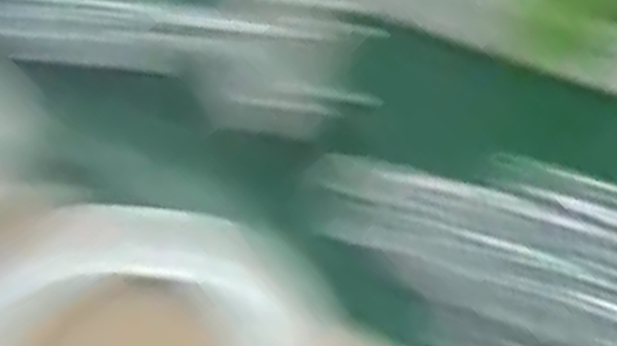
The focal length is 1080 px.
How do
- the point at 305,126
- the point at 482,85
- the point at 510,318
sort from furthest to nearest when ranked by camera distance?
the point at 482,85, the point at 305,126, the point at 510,318

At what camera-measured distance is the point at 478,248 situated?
2.184 ft

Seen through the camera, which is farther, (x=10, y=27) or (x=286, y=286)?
(x=10, y=27)

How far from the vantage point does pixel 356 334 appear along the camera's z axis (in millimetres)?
667

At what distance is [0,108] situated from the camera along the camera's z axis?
82.3 cm

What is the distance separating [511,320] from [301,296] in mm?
133

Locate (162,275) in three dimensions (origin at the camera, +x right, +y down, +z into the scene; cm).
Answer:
(-9.3, 6.5, 68.4)

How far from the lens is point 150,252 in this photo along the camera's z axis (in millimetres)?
689

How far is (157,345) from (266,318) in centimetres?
7.0

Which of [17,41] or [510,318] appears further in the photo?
[17,41]

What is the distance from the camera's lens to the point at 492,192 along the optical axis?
669 mm

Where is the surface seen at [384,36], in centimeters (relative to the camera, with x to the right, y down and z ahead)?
(6.0, -10.7, 84.8)

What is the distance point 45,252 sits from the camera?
0.675 meters

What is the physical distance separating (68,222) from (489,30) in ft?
1.671

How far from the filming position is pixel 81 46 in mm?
853

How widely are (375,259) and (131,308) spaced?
156mm

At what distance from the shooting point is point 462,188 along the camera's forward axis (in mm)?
674

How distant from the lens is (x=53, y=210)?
702 mm

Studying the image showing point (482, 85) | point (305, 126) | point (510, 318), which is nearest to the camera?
point (510, 318)

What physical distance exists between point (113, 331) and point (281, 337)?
103 mm

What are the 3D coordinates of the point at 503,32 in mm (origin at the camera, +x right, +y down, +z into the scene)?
(188, -136, 1044)

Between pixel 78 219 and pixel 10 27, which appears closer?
pixel 78 219

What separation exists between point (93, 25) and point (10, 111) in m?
0.095
